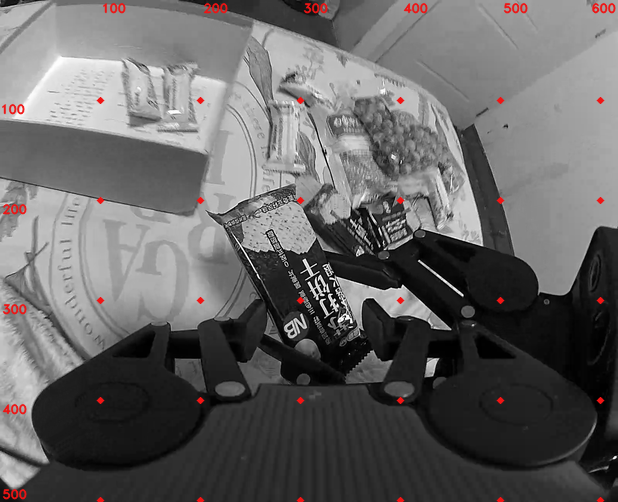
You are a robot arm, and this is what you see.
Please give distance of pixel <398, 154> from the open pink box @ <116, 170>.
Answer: 319 mm
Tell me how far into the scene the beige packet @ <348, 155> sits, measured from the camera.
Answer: 354 mm
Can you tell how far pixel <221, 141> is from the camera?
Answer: 307 mm
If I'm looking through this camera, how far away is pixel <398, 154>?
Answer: 353 mm
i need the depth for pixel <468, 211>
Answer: 510 mm
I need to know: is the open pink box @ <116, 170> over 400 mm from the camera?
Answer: no
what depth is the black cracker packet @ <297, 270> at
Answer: 171 mm
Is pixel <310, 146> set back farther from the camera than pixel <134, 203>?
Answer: yes
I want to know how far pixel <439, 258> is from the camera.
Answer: 156 mm
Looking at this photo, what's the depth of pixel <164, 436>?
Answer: 42 mm
